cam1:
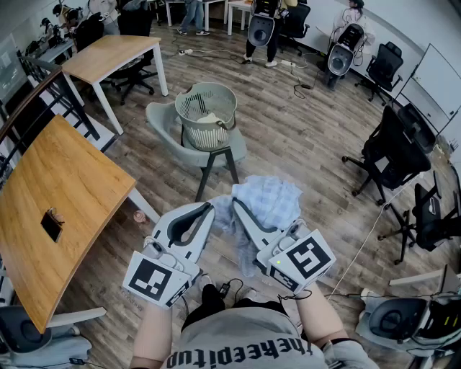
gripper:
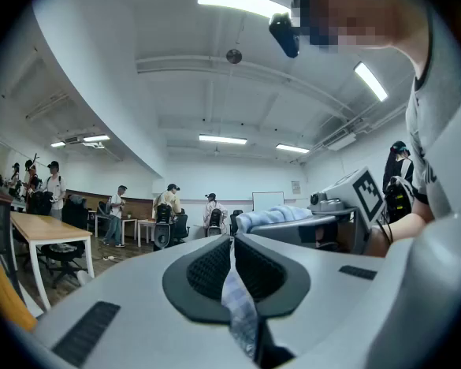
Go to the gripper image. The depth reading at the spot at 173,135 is 3.09 metres.
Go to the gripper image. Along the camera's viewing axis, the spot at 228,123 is 2.95 metres out.
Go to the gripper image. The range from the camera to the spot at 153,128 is 2.35 metres.
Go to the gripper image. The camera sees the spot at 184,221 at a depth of 3.25 metres.
